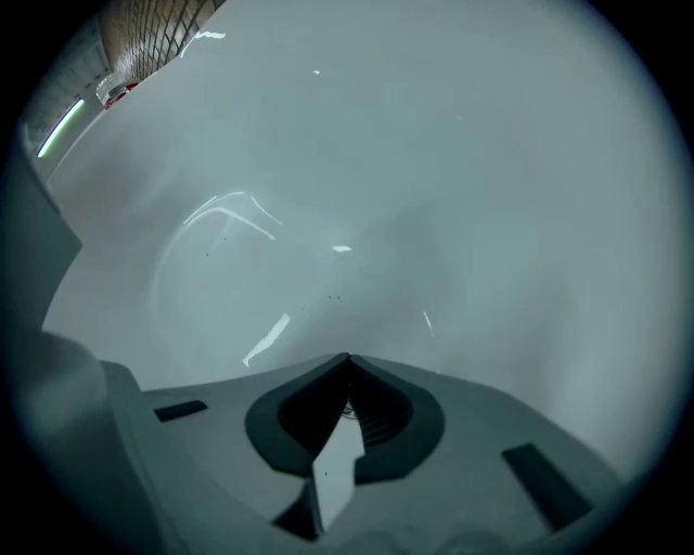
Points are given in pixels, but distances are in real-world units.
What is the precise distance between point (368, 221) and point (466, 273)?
133 mm

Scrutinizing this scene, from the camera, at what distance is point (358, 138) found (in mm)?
148

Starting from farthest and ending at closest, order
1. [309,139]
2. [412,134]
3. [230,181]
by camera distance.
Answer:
[230,181] → [309,139] → [412,134]

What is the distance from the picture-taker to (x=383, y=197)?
178mm

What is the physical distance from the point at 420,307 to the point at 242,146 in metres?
0.442

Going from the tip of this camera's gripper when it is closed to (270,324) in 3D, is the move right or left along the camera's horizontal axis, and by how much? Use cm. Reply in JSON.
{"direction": "left", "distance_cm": 12.1}

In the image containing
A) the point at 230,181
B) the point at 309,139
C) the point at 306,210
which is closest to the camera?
the point at 309,139

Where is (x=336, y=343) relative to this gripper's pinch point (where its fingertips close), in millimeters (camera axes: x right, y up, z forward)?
(-7, -43, 112)

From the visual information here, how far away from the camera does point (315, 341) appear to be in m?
0.229

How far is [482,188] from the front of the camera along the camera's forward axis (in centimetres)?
10.4

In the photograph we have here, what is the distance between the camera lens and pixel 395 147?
0.134 meters

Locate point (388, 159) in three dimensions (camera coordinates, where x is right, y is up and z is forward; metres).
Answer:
(0.043, 0.119, 0.146)

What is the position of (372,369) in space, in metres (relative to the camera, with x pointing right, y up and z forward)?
(0.014, -0.052, 0.083)

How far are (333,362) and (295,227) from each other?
24.6cm

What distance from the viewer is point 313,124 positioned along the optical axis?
16.2 centimetres

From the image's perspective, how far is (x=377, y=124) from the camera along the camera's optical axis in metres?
0.126

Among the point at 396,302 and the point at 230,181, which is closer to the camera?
the point at 396,302

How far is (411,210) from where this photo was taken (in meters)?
0.164

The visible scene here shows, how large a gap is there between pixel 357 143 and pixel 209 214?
46.9 centimetres

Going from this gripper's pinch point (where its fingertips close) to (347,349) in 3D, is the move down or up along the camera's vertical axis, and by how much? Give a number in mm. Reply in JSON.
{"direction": "down", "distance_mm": 48}

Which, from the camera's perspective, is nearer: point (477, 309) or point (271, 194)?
point (477, 309)

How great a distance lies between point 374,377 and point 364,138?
21.0 centimetres

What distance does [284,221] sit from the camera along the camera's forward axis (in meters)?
0.288

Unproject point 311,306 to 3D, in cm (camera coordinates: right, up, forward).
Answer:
(-5.4, -4.9, 24.7)

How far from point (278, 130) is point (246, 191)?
191mm

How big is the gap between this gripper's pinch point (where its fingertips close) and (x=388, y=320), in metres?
0.107
